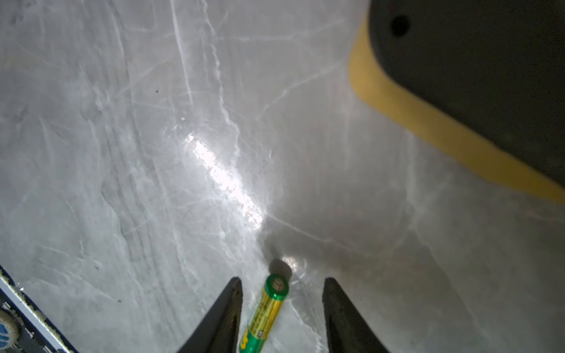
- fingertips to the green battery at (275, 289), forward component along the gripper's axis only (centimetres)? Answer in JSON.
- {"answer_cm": 0.9}
